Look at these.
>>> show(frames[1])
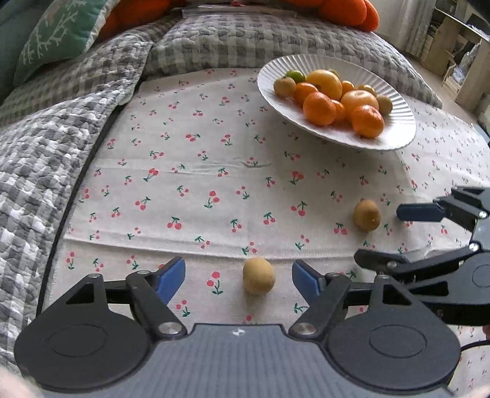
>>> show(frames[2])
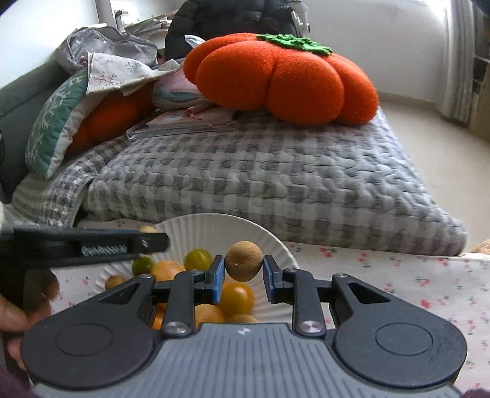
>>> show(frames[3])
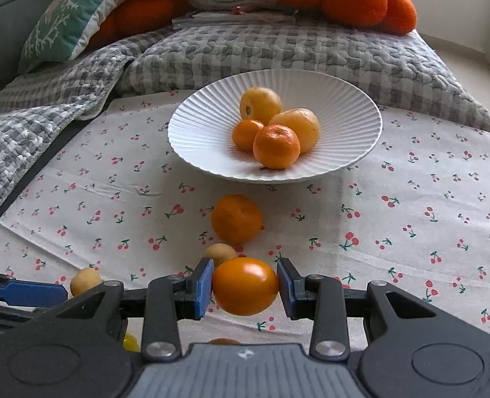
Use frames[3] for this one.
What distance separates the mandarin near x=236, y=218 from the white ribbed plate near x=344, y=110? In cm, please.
It comes to 17.5 centimeters.
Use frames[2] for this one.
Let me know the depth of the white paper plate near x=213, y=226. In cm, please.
24.3 centimeters or so.
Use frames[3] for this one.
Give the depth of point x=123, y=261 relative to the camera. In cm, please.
Maybe 22.0 centimeters.
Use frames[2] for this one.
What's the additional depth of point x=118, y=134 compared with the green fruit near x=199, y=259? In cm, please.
Roughly 28.1 centimeters.
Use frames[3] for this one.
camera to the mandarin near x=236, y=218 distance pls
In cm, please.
20.7 centimeters, roughly.
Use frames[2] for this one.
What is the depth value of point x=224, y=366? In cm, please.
Close to 4.3 centimeters.
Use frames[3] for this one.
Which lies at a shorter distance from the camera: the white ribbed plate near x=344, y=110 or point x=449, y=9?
That would be the white ribbed plate near x=344, y=110.
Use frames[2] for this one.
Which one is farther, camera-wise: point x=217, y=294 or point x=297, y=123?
Probably point x=297, y=123.
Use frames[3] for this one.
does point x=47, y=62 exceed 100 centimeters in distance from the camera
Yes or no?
no
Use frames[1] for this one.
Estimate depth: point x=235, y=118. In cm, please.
The depth is 26.9 centimeters.
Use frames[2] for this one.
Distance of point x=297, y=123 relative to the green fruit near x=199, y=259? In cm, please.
About 23.6 centimeters, straight-line.
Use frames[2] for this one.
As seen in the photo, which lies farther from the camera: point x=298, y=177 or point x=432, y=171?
Point x=432, y=171, it's more distant.
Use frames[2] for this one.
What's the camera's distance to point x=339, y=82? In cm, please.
The depth is 26.5 centimeters.
